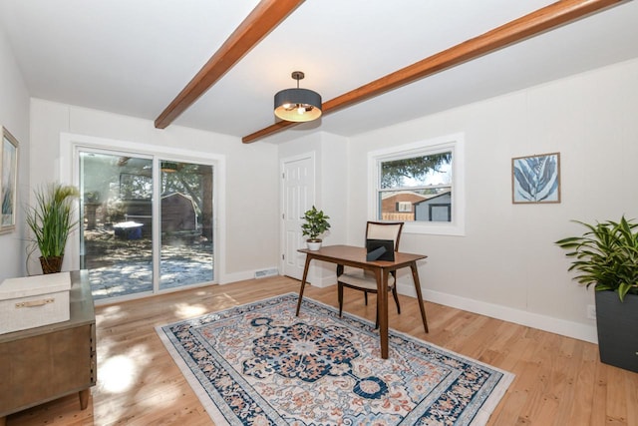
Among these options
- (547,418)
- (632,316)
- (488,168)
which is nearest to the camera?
(547,418)

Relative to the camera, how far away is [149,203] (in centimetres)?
372

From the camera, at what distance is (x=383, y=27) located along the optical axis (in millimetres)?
1820

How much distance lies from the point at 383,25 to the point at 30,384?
9.49ft

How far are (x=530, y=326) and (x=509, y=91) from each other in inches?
91.1

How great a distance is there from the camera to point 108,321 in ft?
9.29

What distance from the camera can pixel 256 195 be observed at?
4.67 metres

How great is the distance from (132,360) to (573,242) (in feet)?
12.3

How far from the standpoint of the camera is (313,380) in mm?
1883

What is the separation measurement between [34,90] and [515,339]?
5.13 meters

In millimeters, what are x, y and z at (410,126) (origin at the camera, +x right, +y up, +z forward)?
(1190, 1131, 3613)

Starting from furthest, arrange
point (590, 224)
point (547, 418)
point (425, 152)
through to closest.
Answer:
point (425, 152) → point (590, 224) → point (547, 418)

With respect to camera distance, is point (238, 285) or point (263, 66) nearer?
point (263, 66)

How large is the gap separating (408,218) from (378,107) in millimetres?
1507

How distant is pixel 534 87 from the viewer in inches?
104

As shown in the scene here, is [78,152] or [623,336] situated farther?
[78,152]

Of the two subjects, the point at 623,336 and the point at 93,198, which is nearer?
the point at 623,336

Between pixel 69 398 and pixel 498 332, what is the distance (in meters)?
3.34

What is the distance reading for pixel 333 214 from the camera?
4.22 m

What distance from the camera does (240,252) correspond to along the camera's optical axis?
4.48 m

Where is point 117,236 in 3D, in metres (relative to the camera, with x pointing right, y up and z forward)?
(-2.58, -0.31, 3.54)

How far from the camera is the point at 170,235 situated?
3.91 metres

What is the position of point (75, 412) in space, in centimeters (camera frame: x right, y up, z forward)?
(-141, -115, 160)
